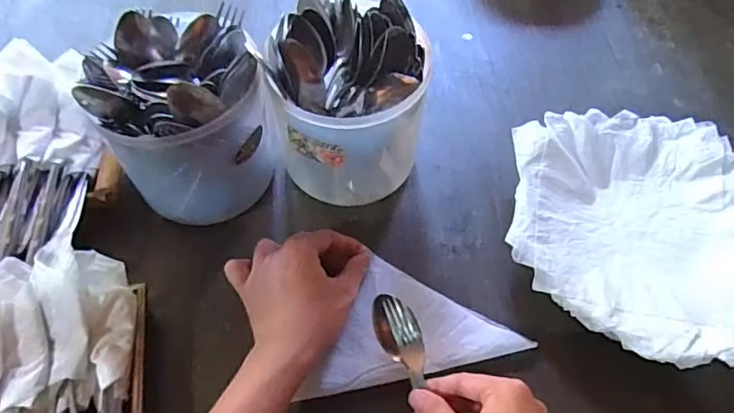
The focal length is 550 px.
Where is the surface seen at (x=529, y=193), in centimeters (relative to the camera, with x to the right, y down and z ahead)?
(14.8, -1.2, 50.5)

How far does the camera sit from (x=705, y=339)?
44.5 cm

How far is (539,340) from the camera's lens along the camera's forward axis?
1.554ft

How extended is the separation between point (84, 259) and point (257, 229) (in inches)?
5.91

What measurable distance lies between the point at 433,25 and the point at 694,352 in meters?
0.456

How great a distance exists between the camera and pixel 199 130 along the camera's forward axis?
1.391 feet

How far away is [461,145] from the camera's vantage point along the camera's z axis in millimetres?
587

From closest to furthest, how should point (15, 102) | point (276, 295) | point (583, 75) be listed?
point (276, 295)
point (15, 102)
point (583, 75)

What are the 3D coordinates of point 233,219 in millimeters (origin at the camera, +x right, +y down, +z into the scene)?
(-129, 12, 535)

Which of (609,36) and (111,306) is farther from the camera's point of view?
(609,36)

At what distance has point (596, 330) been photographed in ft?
1.480

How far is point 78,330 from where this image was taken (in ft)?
1.415

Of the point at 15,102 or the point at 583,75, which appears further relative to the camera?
the point at 583,75

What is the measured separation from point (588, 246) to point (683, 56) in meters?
0.326

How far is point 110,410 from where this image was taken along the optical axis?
412mm

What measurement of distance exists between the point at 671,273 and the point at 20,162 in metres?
0.592

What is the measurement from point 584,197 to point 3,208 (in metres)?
0.527

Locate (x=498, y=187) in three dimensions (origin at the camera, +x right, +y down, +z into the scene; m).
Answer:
(0.133, -0.019, 0.562)

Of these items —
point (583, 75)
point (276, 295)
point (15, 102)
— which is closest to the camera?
point (276, 295)

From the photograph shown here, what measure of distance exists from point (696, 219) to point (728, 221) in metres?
0.027

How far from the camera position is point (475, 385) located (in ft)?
1.307

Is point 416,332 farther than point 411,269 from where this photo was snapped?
No

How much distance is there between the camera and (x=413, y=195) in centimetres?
55.3
